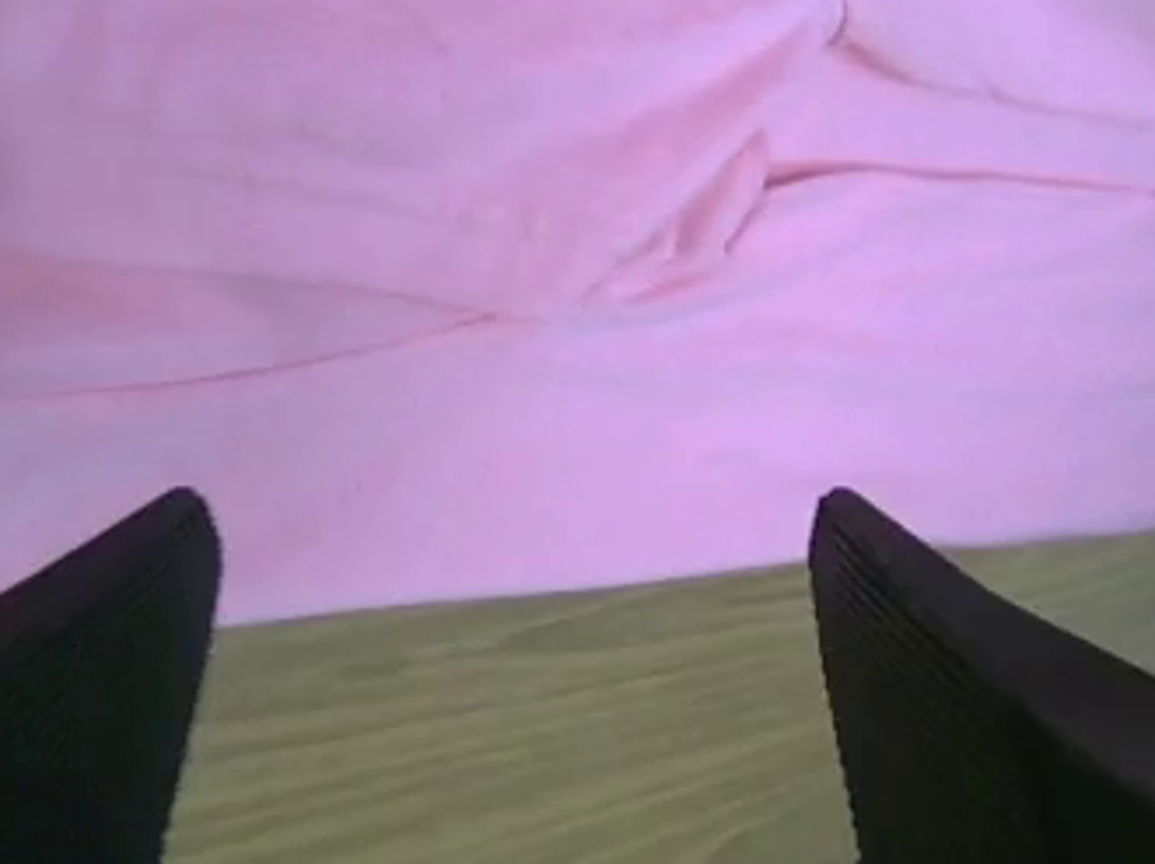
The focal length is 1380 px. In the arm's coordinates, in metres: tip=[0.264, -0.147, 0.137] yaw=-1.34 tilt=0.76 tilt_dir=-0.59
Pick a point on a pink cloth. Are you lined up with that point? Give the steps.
Pink cloth: pixel (432, 26)
Going straight down, the gripper lands at: (140, 246)
Gap right in the image ≈ 0.059 m
Gap up in the image ≈ 0.032 m
Image right, in the arm's axes = (cos(yaw), sin(yaw)) = (cos(-1.34), sin(-1.34)) = (0.229, -0.973)
Image up, in the arm's axes = (-sin(yaw), cos(yaw)) = (0.973, 0.229)
Move = gap right × image right + gap up × image up = 0.059 × (0.229, -0.973) + 0.032 × (0.973, 0.229) = (0.045, -0.050) m
Goal = tip + move = (0.264, -0.147) + (0.045, -0.050) = (0.309, -0.197) m
Length of the move = √(0.045² + (-0.050)²) = 0.067 m
Lined up (within 0.02 m)? 0.067 ≥ 0.02, so no
